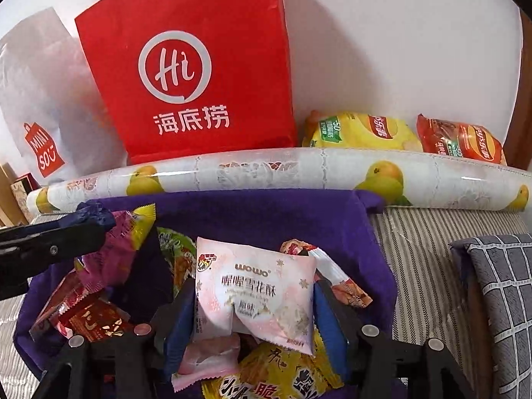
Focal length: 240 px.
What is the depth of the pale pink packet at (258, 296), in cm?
11.1
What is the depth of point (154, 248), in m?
0.222
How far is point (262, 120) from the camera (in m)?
0.230
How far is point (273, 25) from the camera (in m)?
0.154
